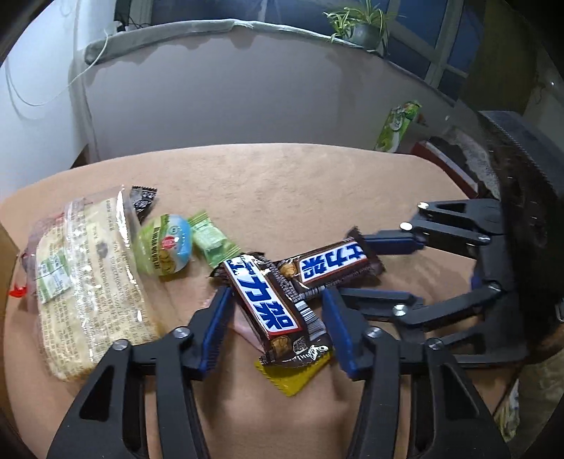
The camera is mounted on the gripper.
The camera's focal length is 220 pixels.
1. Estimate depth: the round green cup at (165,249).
4.6 inches
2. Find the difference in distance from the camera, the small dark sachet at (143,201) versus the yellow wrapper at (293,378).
2.1 inches
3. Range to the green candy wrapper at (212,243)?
5.6 inches
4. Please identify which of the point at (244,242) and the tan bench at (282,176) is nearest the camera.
The point at (244,242)
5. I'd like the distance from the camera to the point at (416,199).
9.6 inches
